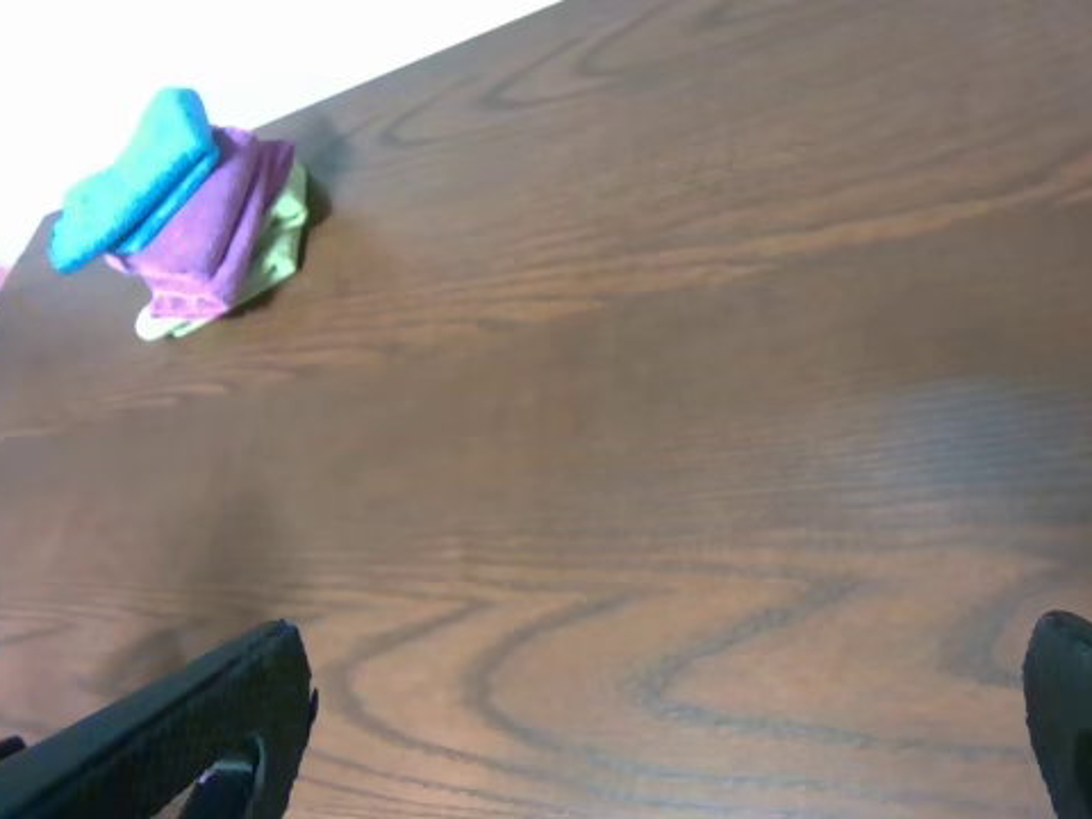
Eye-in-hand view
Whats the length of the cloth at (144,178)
16.8 cm
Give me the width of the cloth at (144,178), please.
6.6 cm
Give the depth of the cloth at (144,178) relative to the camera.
55.7 cm
